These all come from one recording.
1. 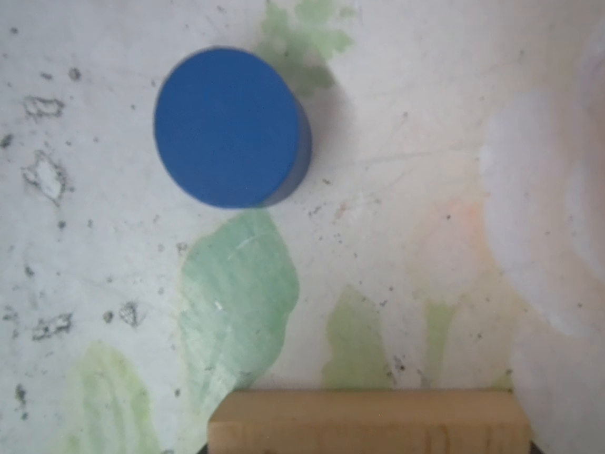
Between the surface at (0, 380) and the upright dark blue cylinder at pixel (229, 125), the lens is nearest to the upright dark blue cylinder at pixel (229, 125).
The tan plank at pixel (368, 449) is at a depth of 3.0 inches.
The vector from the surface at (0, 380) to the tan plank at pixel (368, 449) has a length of 4.0 inches.
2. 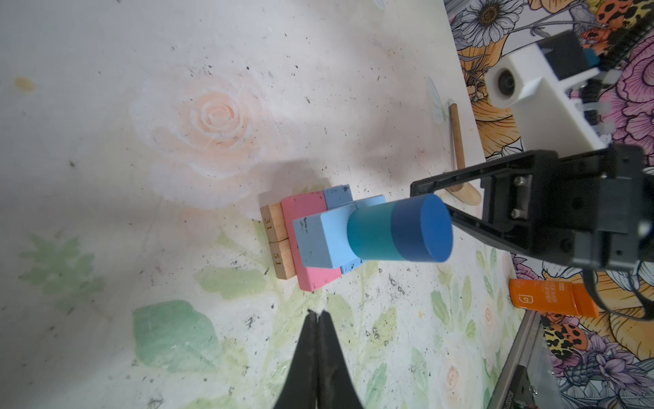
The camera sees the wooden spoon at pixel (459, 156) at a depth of 15.4 inches.
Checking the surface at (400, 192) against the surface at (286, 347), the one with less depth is the surface at (286, 347).
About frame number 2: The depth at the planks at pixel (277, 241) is 6.2 inches.
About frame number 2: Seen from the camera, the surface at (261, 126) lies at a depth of 7.1 inches.
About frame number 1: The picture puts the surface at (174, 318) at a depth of 3.9 inches.
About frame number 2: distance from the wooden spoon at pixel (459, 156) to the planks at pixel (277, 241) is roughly 14.5 inches
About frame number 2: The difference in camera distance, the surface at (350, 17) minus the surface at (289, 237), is 4.9 inches.
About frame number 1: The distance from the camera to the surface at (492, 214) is 3.2 inches.
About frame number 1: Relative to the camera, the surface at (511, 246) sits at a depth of 3.2 inches.
